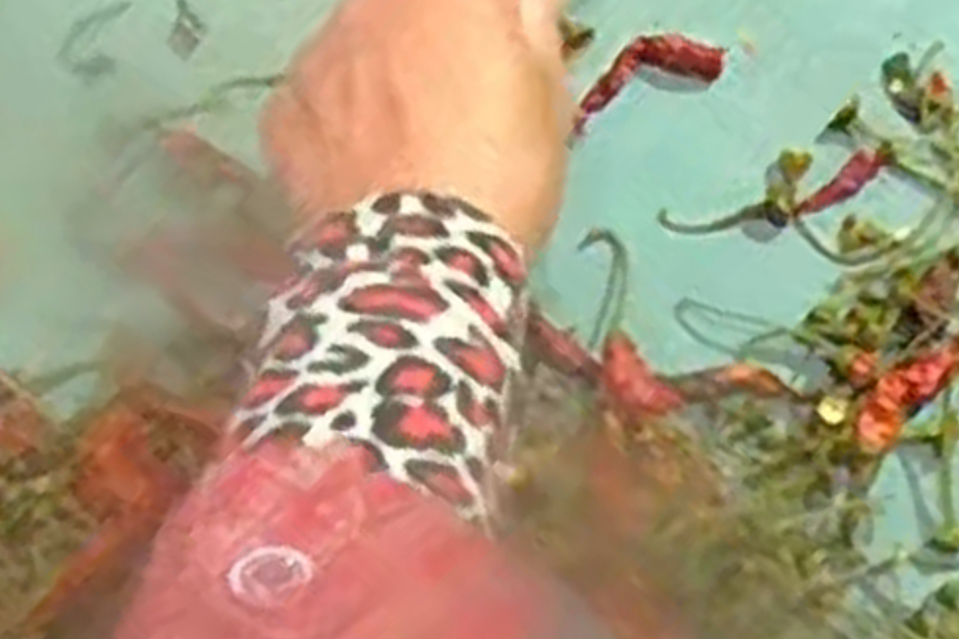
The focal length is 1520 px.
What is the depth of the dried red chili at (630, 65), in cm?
47.8
